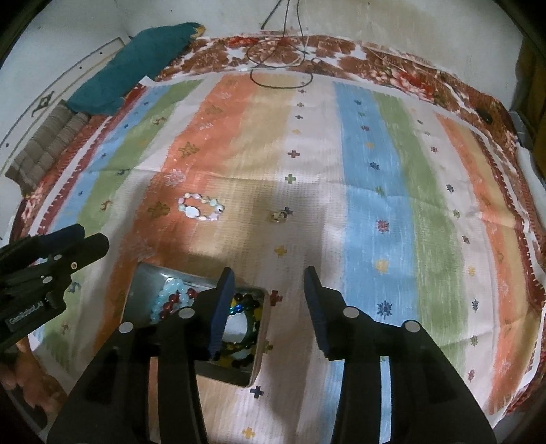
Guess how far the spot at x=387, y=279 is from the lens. about 23 cm
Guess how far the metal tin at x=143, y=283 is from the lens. about 19 cm
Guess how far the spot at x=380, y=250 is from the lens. about 25 cm
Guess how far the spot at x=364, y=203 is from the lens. about 28 cm
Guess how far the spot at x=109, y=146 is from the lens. about 39 cm
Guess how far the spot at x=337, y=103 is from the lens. about 42 cm
